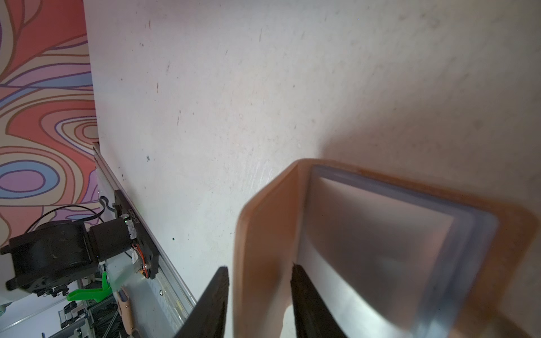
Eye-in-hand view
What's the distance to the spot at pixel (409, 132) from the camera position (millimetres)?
84 mm

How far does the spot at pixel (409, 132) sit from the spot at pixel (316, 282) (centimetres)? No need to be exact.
10 cm

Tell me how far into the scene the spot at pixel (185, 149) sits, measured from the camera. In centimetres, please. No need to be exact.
21 cm

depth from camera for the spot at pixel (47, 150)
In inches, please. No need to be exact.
19 in

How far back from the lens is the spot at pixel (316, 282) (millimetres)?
127 mm

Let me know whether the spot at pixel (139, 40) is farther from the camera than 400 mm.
No

